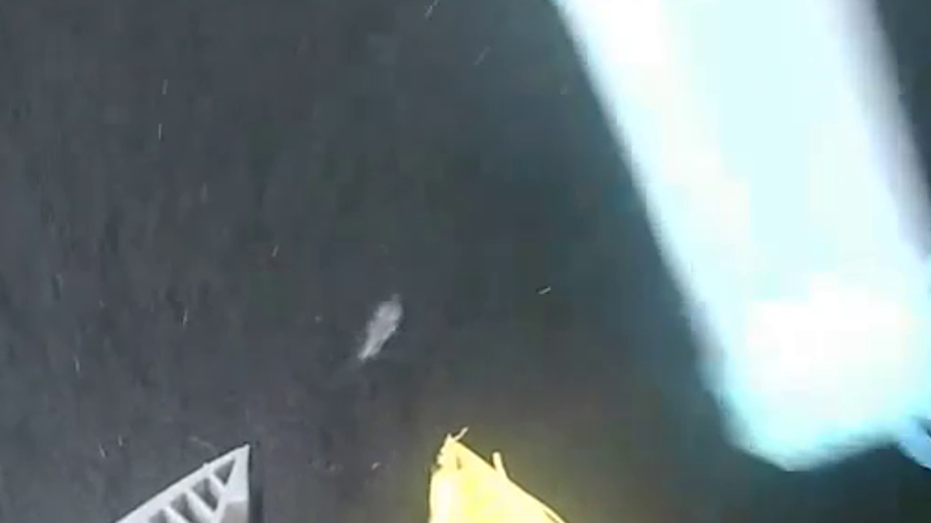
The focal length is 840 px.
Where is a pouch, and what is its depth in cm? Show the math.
Location: (754, 176)
Edges: (648, 214), (902, 108)
Size in pixels = sqrt((902 - 648)^2 + (214 - 108)^2) = 275 px
Real size: about 6.4 cm
Depth = focal length * real size / size in pixels = 840 * 6.4 / 275 = 19.5 cm
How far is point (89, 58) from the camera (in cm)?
21.9
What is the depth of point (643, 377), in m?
0.215
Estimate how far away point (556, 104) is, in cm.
21.1
